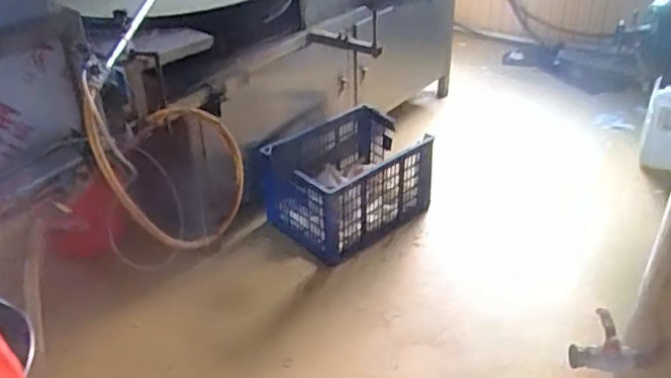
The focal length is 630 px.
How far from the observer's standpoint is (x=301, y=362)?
1.56 m

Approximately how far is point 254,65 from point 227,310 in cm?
78.4

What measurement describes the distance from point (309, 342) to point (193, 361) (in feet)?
0.98

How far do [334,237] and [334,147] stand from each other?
0.30 meters

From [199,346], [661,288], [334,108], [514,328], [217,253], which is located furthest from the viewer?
[334,108]

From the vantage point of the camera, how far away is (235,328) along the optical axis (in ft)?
5.59

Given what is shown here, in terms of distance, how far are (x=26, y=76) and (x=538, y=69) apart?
6.593 feet

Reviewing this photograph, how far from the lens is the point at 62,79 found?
116.2 cm

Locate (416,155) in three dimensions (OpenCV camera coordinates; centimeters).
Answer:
(22.9, -9.5, 176.6)

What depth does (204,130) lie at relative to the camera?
5.273ft

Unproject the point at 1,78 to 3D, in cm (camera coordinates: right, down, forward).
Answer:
(-63.4, -21.0, 119.0)

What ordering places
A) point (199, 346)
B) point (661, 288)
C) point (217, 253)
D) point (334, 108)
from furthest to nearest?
point (334, 108)
point (217, 253)
point (199, 346)
point (661, 288)

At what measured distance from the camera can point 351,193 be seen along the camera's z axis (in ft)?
5.65

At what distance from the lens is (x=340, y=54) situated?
1800 millimetres

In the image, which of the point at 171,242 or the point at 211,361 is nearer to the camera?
the point at 171,242

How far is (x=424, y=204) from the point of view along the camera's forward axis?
1841mm

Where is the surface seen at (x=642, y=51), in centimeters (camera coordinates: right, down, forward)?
(107.0, -48.1, 218.7)

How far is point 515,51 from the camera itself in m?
2.56

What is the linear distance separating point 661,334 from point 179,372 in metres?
1.08

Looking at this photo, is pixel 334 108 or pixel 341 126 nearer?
pixel 341 126

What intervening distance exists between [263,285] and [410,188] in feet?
1.68

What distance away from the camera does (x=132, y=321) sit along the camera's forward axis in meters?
1.64
